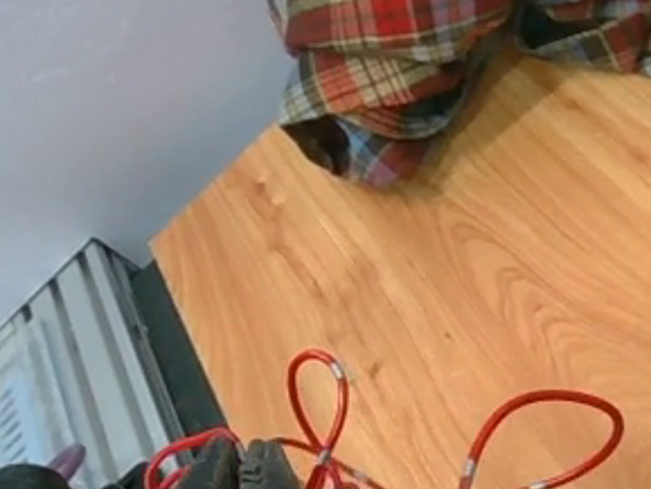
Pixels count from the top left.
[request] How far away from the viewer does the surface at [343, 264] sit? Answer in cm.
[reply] That's 54.3cm.
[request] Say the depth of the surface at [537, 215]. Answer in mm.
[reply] Looks like 482mm.
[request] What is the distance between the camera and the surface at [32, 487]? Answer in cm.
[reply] Roughly 40.1cm.
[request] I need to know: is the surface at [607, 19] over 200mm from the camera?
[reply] Yes
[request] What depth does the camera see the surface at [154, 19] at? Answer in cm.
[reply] It's 62.5cm away.
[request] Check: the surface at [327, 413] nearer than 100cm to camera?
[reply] Yes
